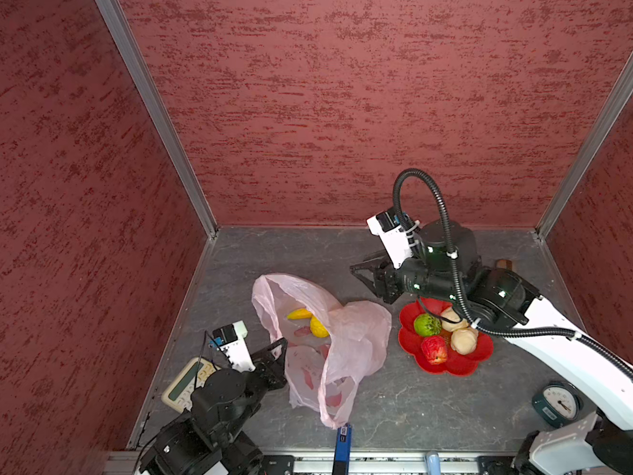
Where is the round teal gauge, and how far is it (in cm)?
(554, 407), 80.2 cm
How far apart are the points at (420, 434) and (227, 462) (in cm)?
42.3
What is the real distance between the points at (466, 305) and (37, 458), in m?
0.772
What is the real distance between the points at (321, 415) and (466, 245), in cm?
38.7
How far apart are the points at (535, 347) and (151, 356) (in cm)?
94.0
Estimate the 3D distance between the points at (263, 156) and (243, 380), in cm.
73.1
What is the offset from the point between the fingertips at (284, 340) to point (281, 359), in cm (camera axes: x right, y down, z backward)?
0.3, 2.9, 3.7
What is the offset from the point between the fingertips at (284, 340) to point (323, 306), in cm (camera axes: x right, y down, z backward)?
7.4, -6.4, -5.0
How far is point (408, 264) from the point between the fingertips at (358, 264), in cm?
11.9
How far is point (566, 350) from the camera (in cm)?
43.2
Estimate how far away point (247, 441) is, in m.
0.682
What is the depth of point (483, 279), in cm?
49.0
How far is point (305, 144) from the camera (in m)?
1.013
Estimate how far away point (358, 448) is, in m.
0.802
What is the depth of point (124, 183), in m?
0.822
